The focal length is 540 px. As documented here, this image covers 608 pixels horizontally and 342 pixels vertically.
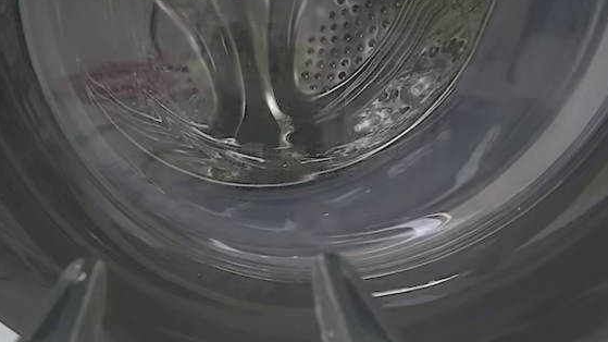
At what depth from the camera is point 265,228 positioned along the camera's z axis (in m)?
0.36

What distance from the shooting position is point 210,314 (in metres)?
0.33

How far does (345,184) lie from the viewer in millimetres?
385

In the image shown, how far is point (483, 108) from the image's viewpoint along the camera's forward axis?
1.235 ft

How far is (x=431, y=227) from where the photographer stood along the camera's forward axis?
0.37m

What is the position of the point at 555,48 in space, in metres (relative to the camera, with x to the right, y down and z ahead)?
(0.146, -0.071, 0.351)

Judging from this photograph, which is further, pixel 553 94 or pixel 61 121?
pixel 553 94

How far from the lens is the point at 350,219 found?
0.38 meters

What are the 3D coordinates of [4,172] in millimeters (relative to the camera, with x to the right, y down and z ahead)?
(-158, 0, 267)

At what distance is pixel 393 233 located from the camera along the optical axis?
0.38 m

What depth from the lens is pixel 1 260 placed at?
27.6 cm

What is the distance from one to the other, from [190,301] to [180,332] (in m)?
0.02

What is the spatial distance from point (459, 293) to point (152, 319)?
7.74 inches

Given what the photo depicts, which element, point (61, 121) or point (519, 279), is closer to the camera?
point (61, 121)

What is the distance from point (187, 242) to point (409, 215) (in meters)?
0.15

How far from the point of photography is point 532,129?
14.20 inches

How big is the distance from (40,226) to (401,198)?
235mm

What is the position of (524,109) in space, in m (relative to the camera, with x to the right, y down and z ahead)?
(0.135, -0.037, 0.364)

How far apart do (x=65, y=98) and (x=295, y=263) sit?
0.18 m

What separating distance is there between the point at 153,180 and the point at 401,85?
0.585 feet

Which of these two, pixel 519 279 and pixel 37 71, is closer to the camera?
pixel 37 71
